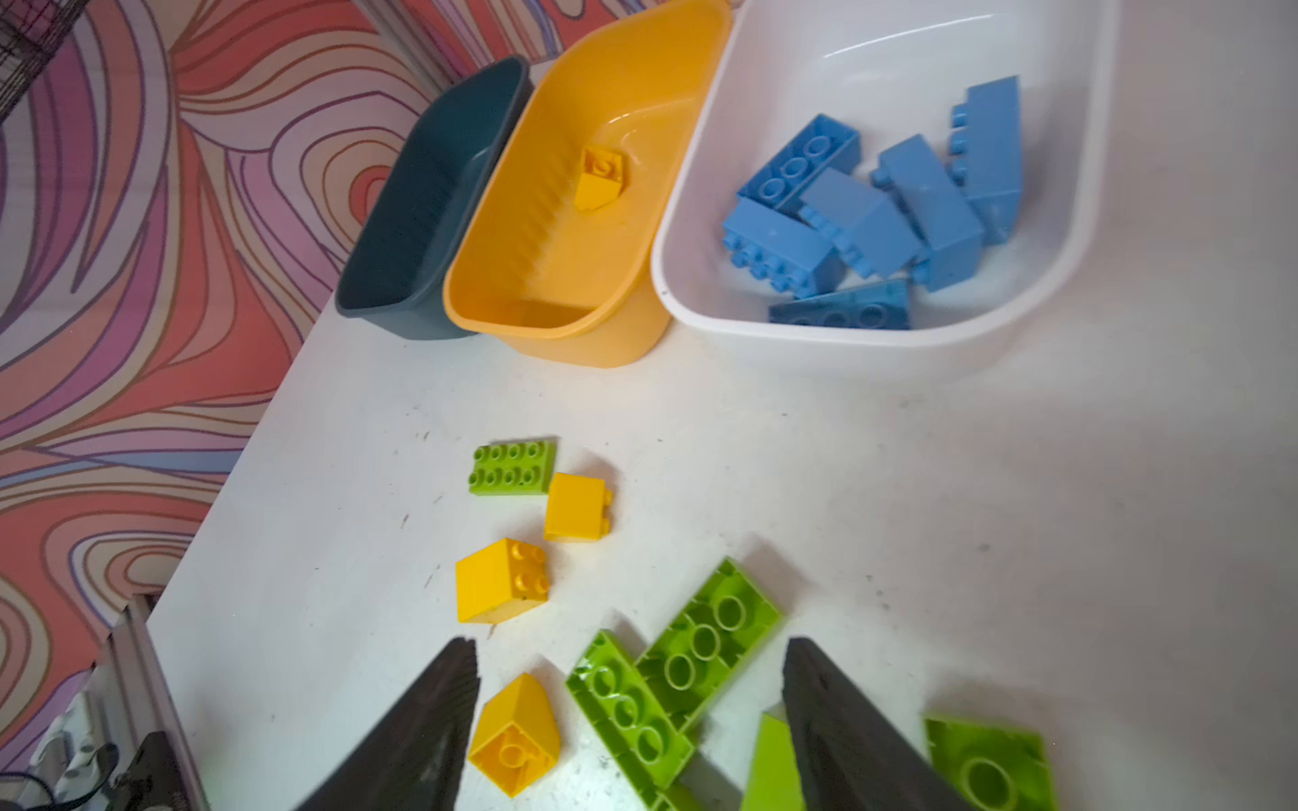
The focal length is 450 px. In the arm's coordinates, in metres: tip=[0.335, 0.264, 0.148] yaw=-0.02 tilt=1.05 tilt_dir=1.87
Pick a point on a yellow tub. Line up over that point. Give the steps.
Yellow tub: at (547, 277)
Spot straight below the gripper: (751, 663)
Error right in the image ≈ -0.131 m
Error up in the image ≈ 0.258 m
Image right, in the arm's axes = (cos(yaw), sin(yaw)) = (cos(-0.02), sin(-0.02)) = (1.000, -0.020)
Image up, in the arm's axes = (-sin(yaw), cos(yaw)) = (0.020, 1.000)
Move = error right * image right + error up * image up = -0.131 * (1.000, -0.020) + 0.258 * (0.020, 1.000) = (-0.126, 0.261) m
Goal = tip + move = (0.335, 0.264) + (-0.126, 0.261) = (0.209, 0.525) m
Distance to move = sqrt((-0.126)^2 + 0.261^2) = 0.290 m
Lined up to begin with (within 0.02 m)? 0.290 >= 0.02, so no
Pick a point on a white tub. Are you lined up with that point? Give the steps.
White tub: at (881, 63)
Spot straight below the gripper: (751, 663)
Error right in the image ≈ 0.124 m
Error up in the image ≈ 0.306 m
Image right, in the arm's axes = (cos(yaw), sin(yaw)) = (cos(-0.02), sin(-0.02)) = (1.000, -0.020)
Image up, in the arm's axes = (-sin(yaw), cos(yaw)) = (0.020, 1.000)
Move = error right * image right + error up * image up = 0.124 * (1.000, -0.020) + 0.306 * (0.020, 1.000) = (0.130, 0.304) m
Goal = tip + move = (0.335, 0.264) + (0.130, 0.304) = (0.465, 0.568) m
Distance to move = sqrt(0.130^2 + 0.304^2) = 0.331 m
Lined up (within 0.02 m)? 0.331 >= 0.02, so no
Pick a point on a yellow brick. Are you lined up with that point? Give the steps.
Yellow brick: at (502, 584)
Spot straight below the gripper: (751, 663)
Error right in the image ≈ -0.127 m
Error up in the image ≈ 0.036 m
Image right, in the arm's axes = (cos(yaw), sin(yaw)) = (cos(-0.02), sin(-0.02)) = (1.000, -0.020)
Image up, in the arm's axes = (-sin(yaw), cos(yaw)) = (0.020, 1.000)
Move = error right * image right + error up * image up = -0.127 * (1.000, -0.020) + 0.036 * (0.020, 1.000) = (-0.126, 0.039) m
Goal = tip + move = (0.335, 0.264) + (-0.126, 0.039) = (0.209, 0.303) m
Distance to move = sqrt((-0.126)^2 + 0.039^2) = 0.132 m
Lined up (within 0.02 m)? 0.132 >= 0.02, so no
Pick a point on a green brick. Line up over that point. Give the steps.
Green brick: at (511, 465)
Spot straight below the gripper: (751, 663)
Error right in the image ≈ -0.147 m
Error up in the image ≈ 0.110 m
Image right, in the arm's axes = (cos(yaw), sin(yaw)) = (cos(-0.02), sin(-0.02)) = (1.000, -0.020)
Image up, in the arm's axes = (-sin(yaw), cos(yaw)) = (0.020, 1.000)
Move = error right * image right + error up * image up = -0.147 * (1.000, -0.020) + 0.110 * (0.020, 1.000) = (-0.145, 0.113) m
Goal = tip + move = (0.335, 0.264) + (-0.145, 0.113) = (0.190, 0.377) m
Distance to move = sqrt((-0.145)^2 + 0.113^2) = 0.184 m
Lined up to begin with (within 0.02 m)? 0.184 >= 0.02, so no
